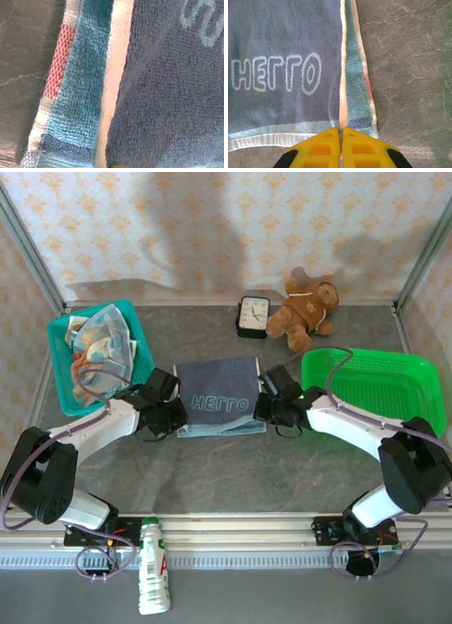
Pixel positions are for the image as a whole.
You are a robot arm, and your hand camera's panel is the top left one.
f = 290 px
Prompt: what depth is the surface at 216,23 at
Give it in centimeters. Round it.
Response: Around 14cm.

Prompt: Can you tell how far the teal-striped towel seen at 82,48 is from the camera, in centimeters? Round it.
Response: Around 12cm.

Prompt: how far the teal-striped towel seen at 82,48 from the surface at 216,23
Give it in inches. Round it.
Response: Around 3in.

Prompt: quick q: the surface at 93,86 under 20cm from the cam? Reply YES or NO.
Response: YES.

